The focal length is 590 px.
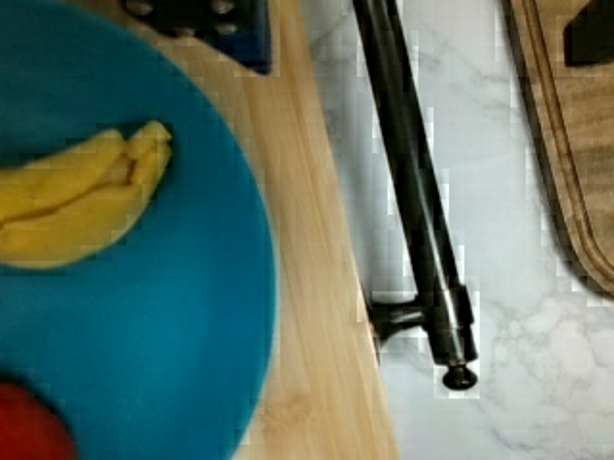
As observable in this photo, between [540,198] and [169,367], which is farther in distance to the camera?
[540,198]

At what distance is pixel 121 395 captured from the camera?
0.25 meters

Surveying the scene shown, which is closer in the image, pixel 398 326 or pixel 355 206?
pixel 398 326

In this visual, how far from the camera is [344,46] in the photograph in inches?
15.29

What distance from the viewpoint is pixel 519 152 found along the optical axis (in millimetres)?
378

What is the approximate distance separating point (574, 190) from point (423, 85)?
11.4cm

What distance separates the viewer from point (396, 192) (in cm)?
29.5

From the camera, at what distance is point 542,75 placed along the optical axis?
0.37 meters

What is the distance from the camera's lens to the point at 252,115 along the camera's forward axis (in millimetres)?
253

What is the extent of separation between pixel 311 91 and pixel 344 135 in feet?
0.44

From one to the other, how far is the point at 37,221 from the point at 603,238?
31.1 centimetres

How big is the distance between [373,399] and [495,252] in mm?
168

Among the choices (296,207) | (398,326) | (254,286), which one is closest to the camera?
(254,286)

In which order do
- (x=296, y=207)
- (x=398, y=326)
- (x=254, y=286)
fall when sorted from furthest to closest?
(x=398, y=326)
(x=296, y=207)
(x=254, y=286)

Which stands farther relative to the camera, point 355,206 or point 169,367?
point 355,206

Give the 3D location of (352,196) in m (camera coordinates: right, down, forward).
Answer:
(0.029, -0.022, 0.381)

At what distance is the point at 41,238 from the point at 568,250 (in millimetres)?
300

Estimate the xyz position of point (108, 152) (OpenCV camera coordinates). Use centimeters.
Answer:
(-7.4, -2.9, 22.0)

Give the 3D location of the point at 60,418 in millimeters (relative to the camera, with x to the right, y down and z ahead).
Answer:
(-103, 79, 247)

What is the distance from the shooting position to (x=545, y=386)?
1.221 feet

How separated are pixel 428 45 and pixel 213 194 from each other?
21.6 cm

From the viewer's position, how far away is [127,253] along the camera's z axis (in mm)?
249

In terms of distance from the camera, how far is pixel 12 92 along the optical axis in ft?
0.80
